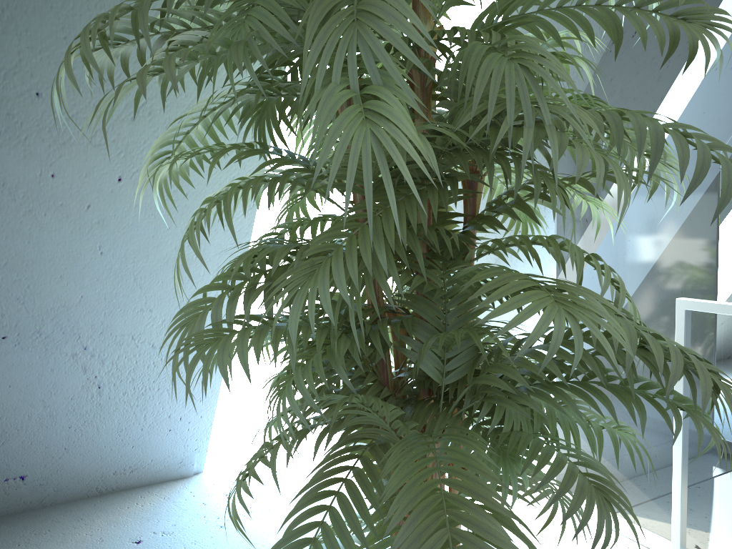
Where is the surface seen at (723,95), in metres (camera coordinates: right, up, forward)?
(1.00, 0.50, 1.78)

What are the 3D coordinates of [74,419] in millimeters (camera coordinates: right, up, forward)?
(-1036, -517, 2255)

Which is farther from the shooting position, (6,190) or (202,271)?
(202,271)

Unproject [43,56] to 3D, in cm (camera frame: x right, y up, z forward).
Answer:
(-73, 49, 143)

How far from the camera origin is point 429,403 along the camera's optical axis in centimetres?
106

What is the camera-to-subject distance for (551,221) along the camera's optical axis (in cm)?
238

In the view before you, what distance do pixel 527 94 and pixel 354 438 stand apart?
2.09 feet

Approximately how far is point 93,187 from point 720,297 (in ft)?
5.84

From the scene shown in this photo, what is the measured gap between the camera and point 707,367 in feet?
2.60

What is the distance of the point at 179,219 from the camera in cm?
187

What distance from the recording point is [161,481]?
272 cm

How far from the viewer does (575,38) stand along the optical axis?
3.69ft

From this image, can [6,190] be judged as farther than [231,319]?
Yes

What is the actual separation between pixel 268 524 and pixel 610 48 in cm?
204

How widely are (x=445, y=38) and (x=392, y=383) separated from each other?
0.55 meters

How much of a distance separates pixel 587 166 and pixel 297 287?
1.69 meters

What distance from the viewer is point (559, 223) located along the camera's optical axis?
2.35 meters

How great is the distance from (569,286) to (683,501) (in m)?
1.47

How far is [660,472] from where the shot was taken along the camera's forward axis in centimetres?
204

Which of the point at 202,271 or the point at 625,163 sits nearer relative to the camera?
the point at 625,163

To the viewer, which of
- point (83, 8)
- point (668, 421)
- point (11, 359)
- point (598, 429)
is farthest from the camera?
point (11, 359)

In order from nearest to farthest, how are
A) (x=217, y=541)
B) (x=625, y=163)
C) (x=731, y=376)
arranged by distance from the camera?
(x=625, y=163), (x=731, y=376), (x=217, y=541)

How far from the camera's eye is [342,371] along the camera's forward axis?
906 mm
